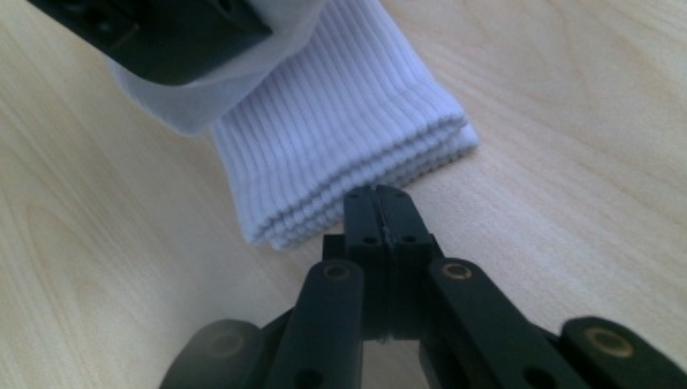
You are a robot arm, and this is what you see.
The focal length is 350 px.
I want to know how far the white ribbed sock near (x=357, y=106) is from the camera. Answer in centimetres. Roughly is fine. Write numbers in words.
eleven centimetres

